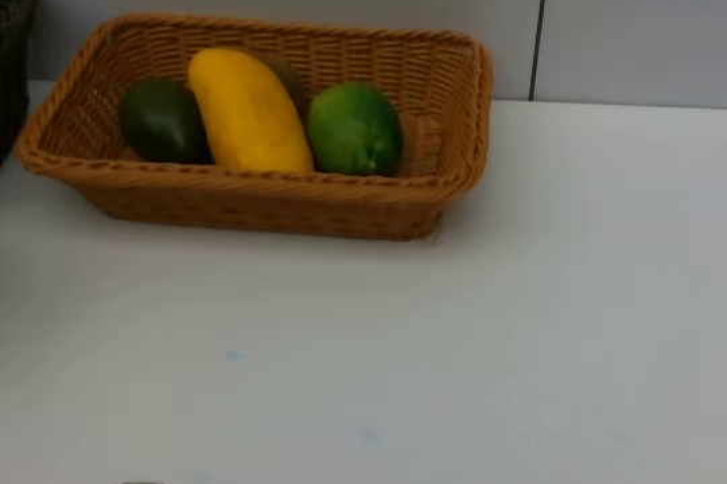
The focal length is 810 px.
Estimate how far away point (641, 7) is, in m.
0.598
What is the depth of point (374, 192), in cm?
48.1
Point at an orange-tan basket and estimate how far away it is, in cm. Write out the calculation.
Position in the image: (271, 207)
Edges: (33, 111), (489, 140)
Apparent size = √((489 − 33)² + (140 − 111)²) = 457 px
Physical size ≈ 28.5 cm
Depth = focal length × physical size ÷ apparent size = 810 × 28.5 ÷ 457 = 50.5 cm
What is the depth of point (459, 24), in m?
0.617
